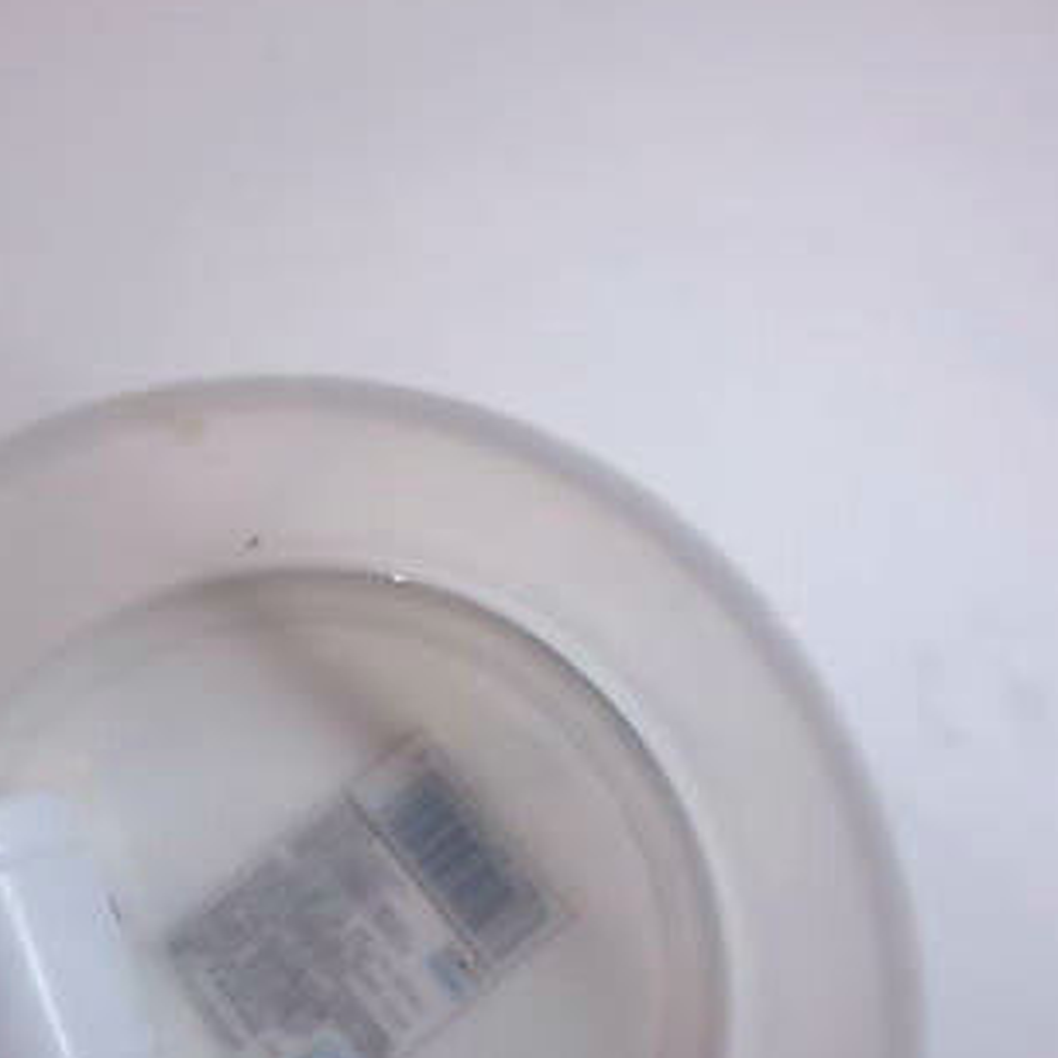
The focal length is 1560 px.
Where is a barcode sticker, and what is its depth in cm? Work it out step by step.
Location: (348, 946)
Opposite edges: (229, 1047), (489, 828)
Size in pixels = √((489 − 229)² + (1047 − 828)²) = 340 px
Actual size ≈ 5.6 cm
Depth = focal length × actual size ÷ size in pixels = 1560 × 5.6 ÷ 340 = 25.7 cm
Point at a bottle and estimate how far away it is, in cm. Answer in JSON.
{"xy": [5, 939], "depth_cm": 22.8}
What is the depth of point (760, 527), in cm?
27.3
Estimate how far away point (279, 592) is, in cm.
27.2
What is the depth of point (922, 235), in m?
0.283
